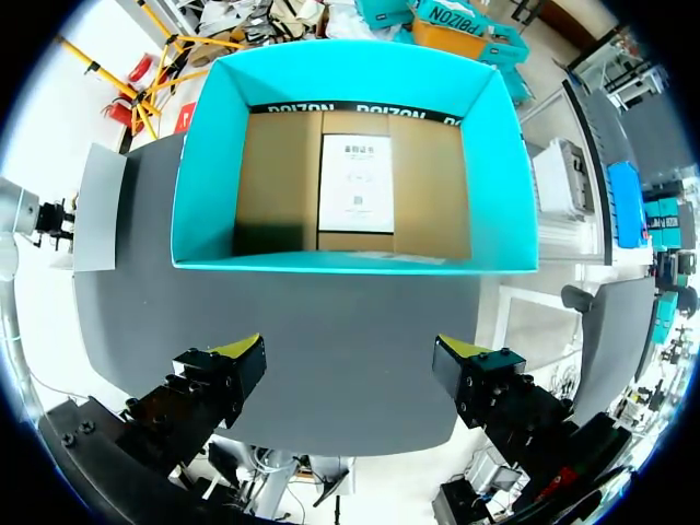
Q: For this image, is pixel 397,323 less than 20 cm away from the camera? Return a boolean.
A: false
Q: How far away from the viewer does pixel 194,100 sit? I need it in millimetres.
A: 867 mm
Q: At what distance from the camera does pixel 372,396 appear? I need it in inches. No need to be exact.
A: 14 in
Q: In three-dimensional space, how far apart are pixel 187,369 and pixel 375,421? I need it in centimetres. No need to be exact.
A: 41 cm
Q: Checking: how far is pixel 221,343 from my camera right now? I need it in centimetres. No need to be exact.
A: 35 cm
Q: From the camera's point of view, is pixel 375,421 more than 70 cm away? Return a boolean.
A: false
